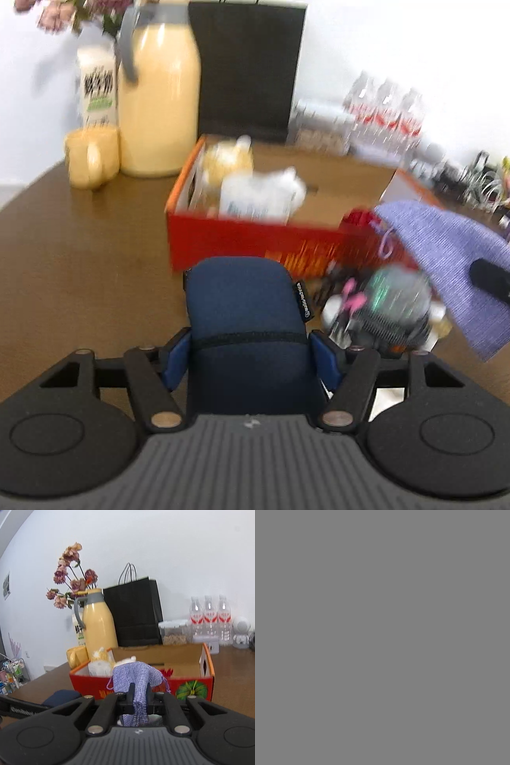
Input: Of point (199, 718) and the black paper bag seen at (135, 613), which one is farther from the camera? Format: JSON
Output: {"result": "black paper bag seen at (135, 613)"}
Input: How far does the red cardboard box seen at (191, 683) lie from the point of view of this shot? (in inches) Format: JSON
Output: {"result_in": 8.9}
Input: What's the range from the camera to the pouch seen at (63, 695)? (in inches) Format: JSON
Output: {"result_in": 9.0}
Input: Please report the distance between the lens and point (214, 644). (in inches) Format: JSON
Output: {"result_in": 19.4}
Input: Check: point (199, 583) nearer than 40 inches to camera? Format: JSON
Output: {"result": true}
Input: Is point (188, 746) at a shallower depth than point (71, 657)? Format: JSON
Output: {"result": true}
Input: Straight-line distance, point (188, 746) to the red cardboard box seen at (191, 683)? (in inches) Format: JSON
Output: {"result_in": 8.2}
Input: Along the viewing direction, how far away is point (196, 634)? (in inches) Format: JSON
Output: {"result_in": 22.6}
